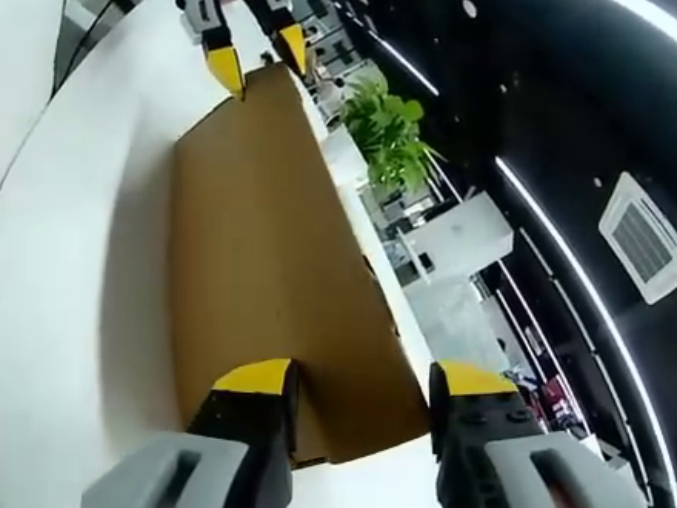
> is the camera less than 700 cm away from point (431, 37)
yes
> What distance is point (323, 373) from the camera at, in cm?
It's 12.3 cm away.
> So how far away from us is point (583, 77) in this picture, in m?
Depth: 1.739 m.
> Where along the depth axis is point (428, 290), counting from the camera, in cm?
It's about 126.1 cm away.
